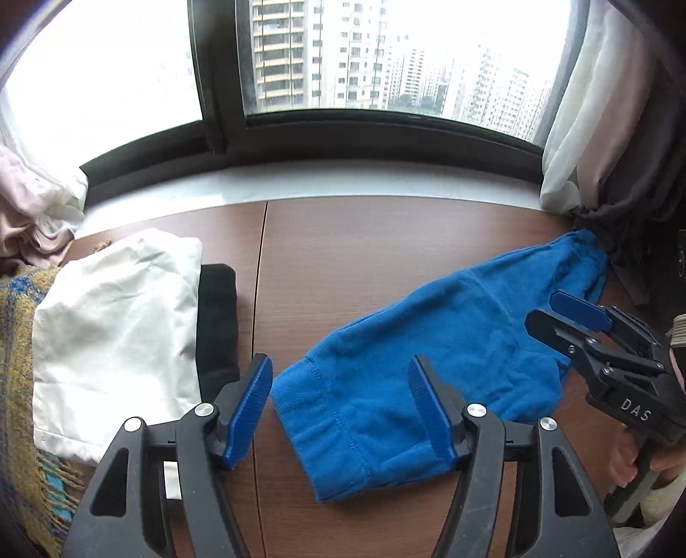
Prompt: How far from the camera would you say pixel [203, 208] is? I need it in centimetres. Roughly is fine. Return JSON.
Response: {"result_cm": 36}

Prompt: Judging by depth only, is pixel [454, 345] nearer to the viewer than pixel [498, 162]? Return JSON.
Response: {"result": true}

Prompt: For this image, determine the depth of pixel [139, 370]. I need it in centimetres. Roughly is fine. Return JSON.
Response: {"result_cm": 15}

